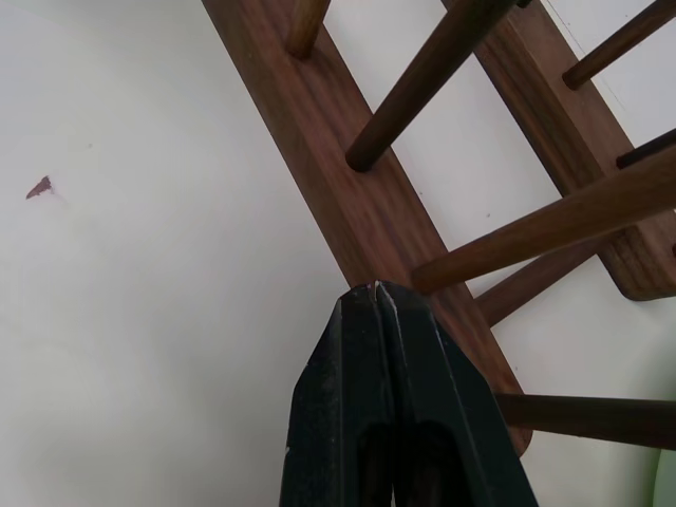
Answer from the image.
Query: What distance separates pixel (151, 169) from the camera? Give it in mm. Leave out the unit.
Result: 123
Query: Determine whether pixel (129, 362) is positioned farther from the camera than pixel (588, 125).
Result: No.
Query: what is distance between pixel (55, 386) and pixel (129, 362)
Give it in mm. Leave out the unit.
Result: 17
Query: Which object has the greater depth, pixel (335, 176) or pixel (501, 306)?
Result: pixel (501, 306)
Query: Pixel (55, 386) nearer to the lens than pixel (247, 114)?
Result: Yes.
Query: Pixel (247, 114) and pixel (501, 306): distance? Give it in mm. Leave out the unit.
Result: 105
